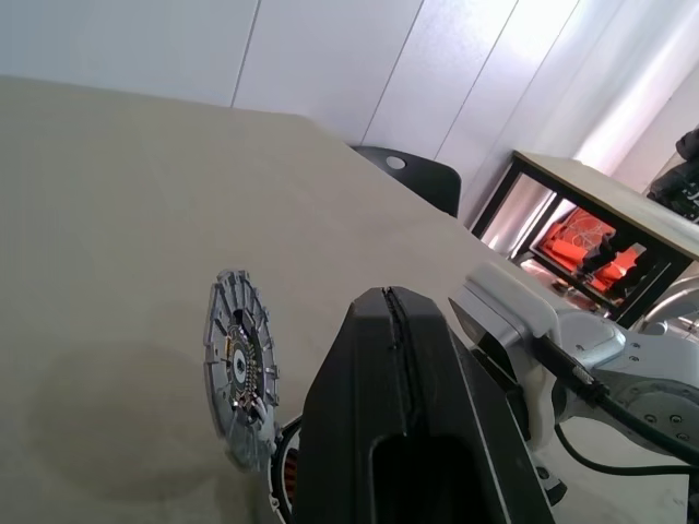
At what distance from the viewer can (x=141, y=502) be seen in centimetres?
19.5

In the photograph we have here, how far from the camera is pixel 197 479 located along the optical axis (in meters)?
0.213

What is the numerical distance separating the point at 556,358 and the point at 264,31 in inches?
25.87

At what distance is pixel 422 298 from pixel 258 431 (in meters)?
0.147

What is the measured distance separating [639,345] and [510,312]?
0.129m

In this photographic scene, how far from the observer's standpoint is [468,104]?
1.141 meters

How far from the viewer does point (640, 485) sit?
352 millimetres

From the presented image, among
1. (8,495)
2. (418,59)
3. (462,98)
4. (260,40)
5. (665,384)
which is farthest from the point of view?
(462,98)

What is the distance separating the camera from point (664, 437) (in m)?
0.172

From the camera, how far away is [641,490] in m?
0.348

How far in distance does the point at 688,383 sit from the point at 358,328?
244 millimetres

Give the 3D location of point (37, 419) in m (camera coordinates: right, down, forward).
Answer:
(-0.152, 0.077, 0.206)

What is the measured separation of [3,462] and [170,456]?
6.9cm

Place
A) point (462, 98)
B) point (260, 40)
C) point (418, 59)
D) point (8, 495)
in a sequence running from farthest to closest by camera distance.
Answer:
point (462, 98) > point (418, 59) > point (260, 40) > point (8, 495)

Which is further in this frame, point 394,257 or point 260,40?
point 260,40

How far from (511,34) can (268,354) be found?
1.168 m

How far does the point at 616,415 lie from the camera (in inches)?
6.54

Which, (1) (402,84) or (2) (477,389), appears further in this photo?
(1) (402,84)

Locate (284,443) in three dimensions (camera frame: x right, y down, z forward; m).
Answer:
(-0.033, 0.093, 0.218)

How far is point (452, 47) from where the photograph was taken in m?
0.971

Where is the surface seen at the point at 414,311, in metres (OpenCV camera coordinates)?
(0.012, 0.009, 0.080)

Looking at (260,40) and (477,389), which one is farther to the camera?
(260,40)

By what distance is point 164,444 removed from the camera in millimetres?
221
